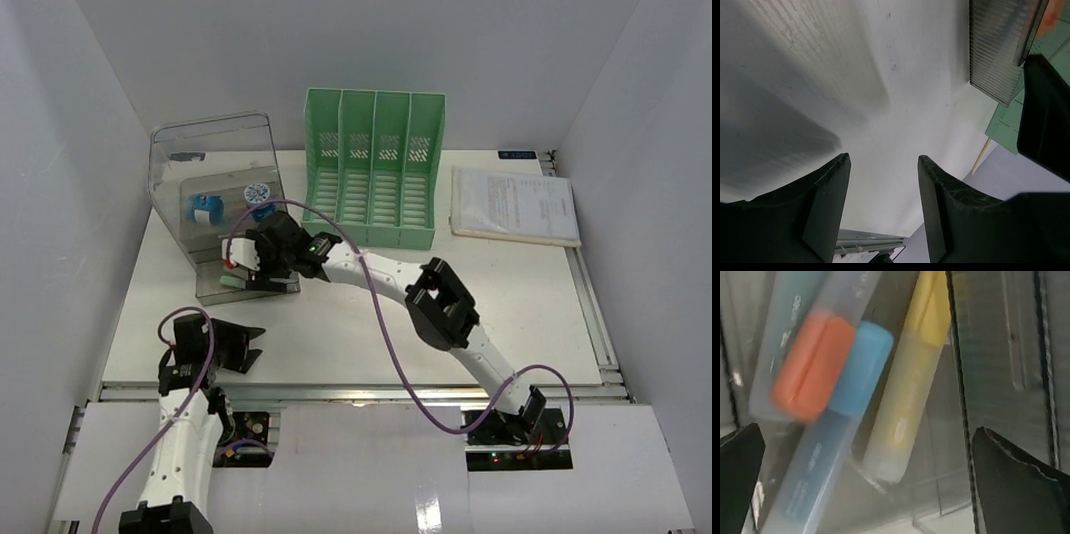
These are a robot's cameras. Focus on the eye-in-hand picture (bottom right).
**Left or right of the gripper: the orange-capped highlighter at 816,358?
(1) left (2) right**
(1)

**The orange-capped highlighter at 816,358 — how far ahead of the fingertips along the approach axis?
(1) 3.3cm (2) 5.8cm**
(1)

